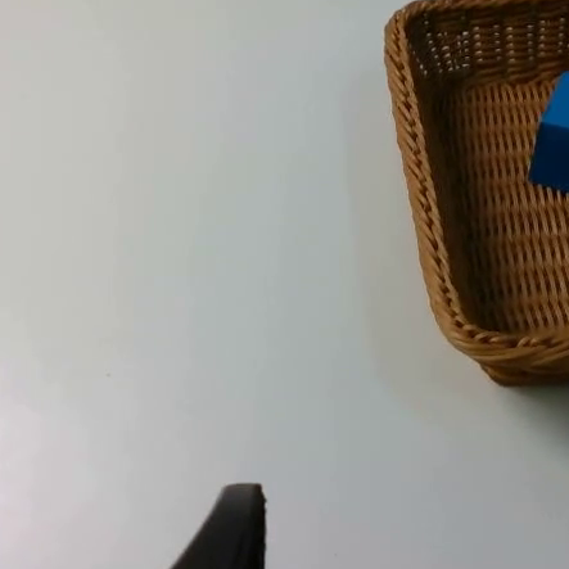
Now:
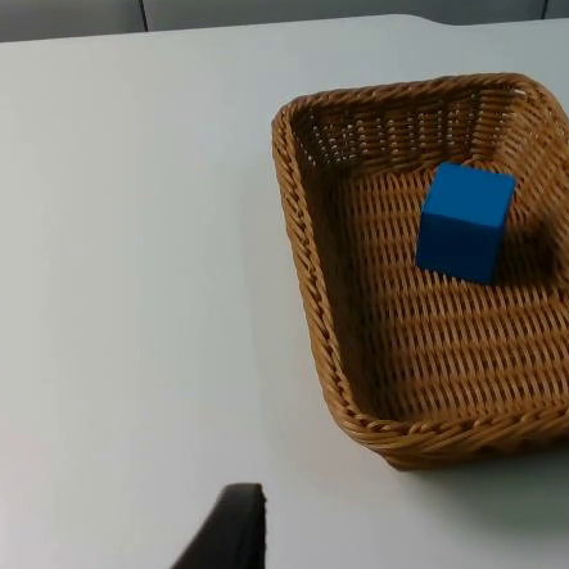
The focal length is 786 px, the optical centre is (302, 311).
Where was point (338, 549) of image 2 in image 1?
[438, 455]
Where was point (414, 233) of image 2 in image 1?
[528, 147]
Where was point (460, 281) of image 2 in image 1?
out of view
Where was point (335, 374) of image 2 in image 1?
[444, 285]
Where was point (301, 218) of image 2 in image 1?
[412, 128]
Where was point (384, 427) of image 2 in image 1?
[493, 338]
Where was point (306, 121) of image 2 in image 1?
[420, 27]
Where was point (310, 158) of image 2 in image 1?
[421, 67]
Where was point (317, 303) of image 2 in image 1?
[427, 214]
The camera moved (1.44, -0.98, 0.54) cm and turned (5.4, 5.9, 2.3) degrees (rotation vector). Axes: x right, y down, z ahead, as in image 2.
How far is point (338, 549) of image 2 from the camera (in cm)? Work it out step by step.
Same point in image 1: (438, 455)
Lens distortion: small
With the camera's turn undone = (438, 455) rotated by (-5.4, -5.9, -2.3) degrees = (365, 527)
Shift in x = 365 - 338 = 27 px
Pixels from centre = 365 - 302 = 63 px
Depth = (focal length * move right - pixels from centre * move ahead) / shift = (786 * 1.44 - 63 * 0.54) / 27 = (1131.84 - 34.02) / 27 = 1097.82 / 27 = 40.7 cm
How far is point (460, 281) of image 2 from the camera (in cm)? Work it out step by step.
Same point in image 1: out of view, so can't triangulate
Depth by eye: about 51.3 cm
